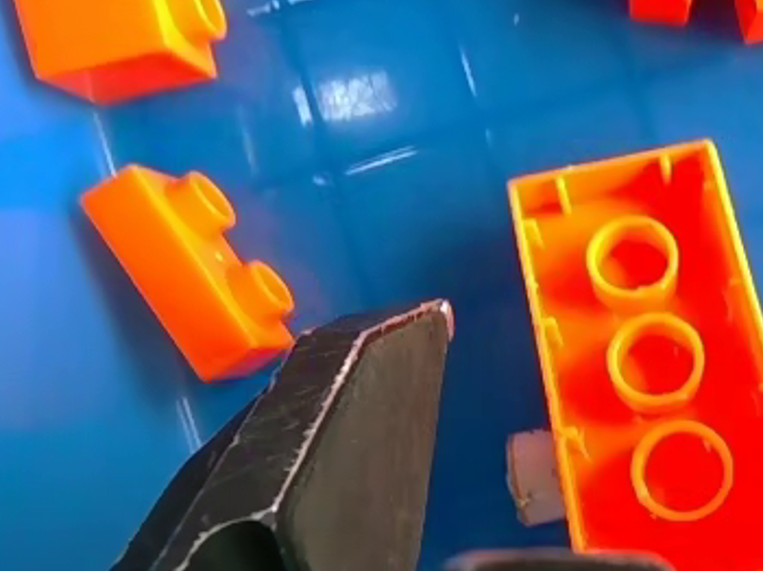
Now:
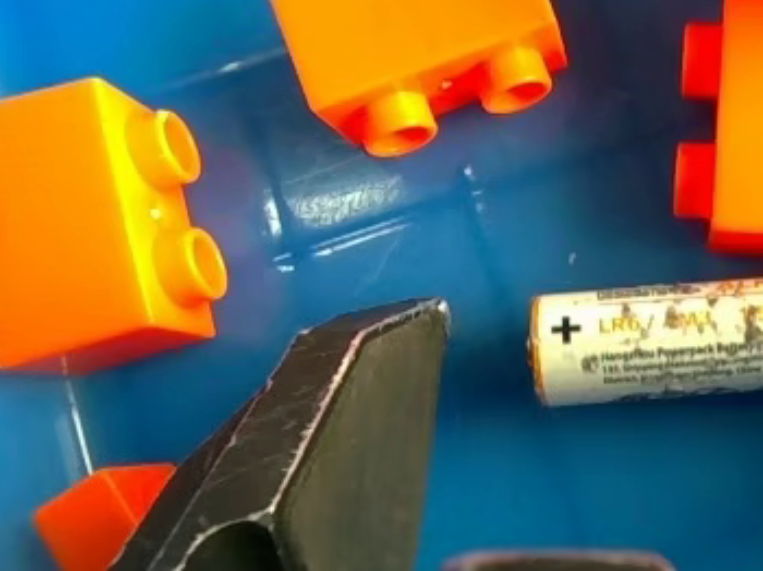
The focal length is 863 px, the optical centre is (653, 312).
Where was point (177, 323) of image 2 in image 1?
[188, 55]
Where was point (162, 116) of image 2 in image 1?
out of view
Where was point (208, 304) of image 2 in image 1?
[209, 44]
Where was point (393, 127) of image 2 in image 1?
out of view
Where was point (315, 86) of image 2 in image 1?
out of view
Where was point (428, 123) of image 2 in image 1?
out of view
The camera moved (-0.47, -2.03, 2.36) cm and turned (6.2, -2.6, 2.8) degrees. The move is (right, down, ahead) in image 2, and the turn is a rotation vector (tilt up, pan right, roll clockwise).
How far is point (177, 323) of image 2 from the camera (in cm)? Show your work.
Match in image 1: (188, 55)
Lens distortion: small
Without the rotation = (188, 55) rotated by (-6.2, 2.6, -2.8) degrees = (239, 179)
Disparity in y = 179 - 323 = -144 px
Pixels from centre = 179 - 312 = -133 px
Depth = (focal length * move down - pixels from centre * move ahead) / disparity = (863 * (-2.03) - (-133) * 2.36) / (-144) = (-1751.89 - (-313.88)) / (-144) = -1438.01 / (-144) = 10.0 cm
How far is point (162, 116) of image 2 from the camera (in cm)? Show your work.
Match in image 1: out of view, so can't triangulate
Depth by eye ~ 10.4 cm
